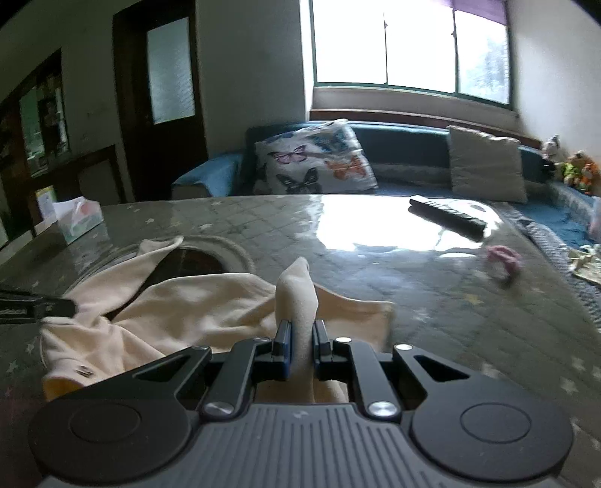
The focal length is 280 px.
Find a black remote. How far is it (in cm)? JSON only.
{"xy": [445, 216], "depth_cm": 46.0}
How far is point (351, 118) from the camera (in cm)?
200.1
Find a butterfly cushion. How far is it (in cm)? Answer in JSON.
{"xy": [318, 158], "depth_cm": 149.7}
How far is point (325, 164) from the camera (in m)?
1.484
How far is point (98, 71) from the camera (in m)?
1.597
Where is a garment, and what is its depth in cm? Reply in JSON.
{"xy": [216, 311], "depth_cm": 29.0}
